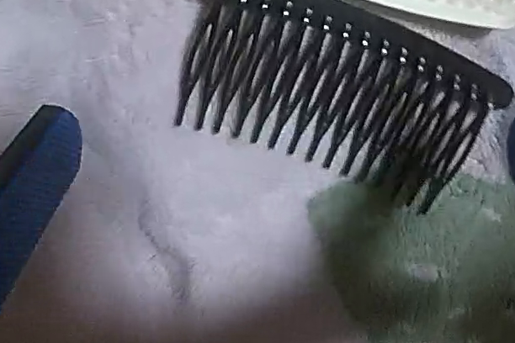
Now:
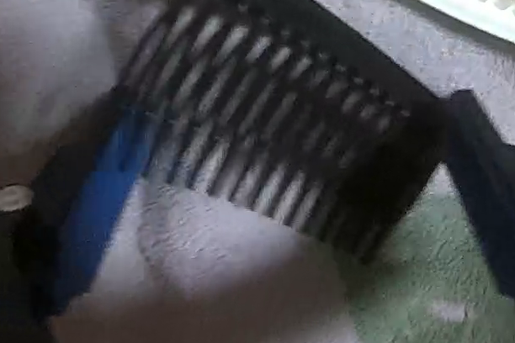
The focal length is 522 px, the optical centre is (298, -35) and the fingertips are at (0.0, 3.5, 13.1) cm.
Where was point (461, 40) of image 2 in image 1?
[390, 21]
